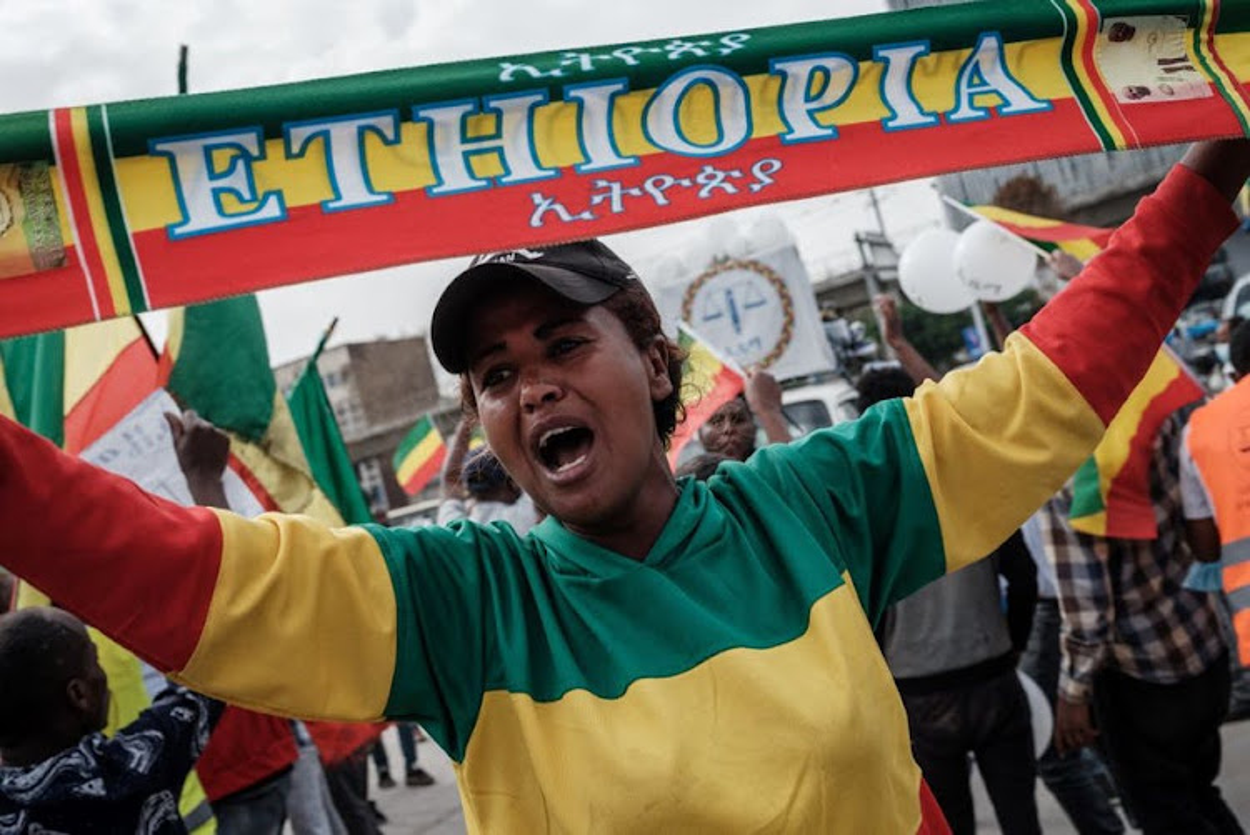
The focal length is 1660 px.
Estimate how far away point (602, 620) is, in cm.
177.4
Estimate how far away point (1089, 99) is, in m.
1.964
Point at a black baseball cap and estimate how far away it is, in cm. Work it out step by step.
Location: (535, 262)
Endpoints: (430, 322), (615, 254)
Size in the image = √((615 − 430)² + (322 − 254)²) = 197 px
Real size ≈ 22.1 cm
Depth = focal length × real size / size in the image = 1660 × 22.1 / 197 = 186.2 cm
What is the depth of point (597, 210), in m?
1.800
